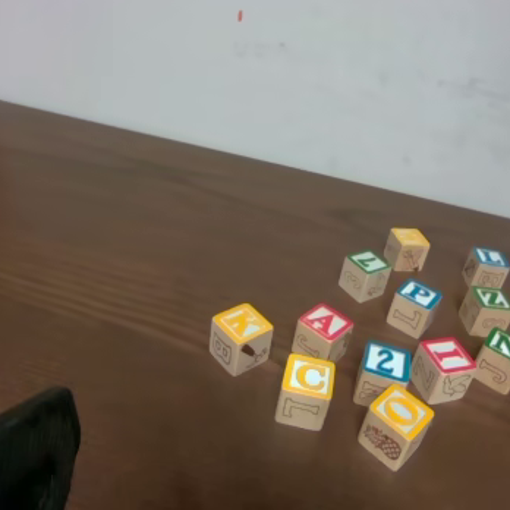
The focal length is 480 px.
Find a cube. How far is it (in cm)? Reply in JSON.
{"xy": [399, 415], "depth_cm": 27.1}
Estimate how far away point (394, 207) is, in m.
0.58
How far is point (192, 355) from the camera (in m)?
0.32
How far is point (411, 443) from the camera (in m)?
0.26
